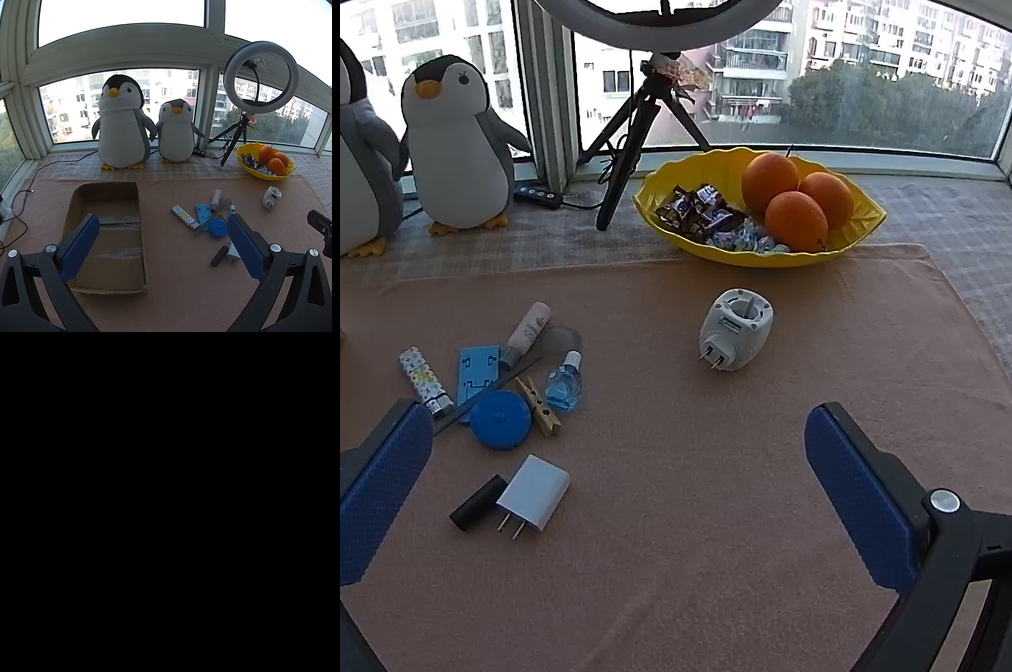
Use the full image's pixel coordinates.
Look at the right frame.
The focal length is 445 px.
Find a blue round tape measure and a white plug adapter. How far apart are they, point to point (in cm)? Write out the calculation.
Blue round tape measure: at (500, 420), depth ≈ 33.3 cm
White plug adapter: at (736, 329), depth ≈ 35.7 cm
Gap across the image ≈ 20.5 cm
Depth gap = 35.7 - 33.3 = 2.4 cm
Total distance = √(gap across the image² + depth gap²) = √(20.5² + 2.4²) = 20.6 cm
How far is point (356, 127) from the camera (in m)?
0.444
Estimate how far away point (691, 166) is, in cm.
54.9
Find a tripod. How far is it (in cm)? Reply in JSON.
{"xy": [652, 90], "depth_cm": 46.2}
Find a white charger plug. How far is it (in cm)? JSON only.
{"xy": [532, 493], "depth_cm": 28.1}
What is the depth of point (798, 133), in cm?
62.1
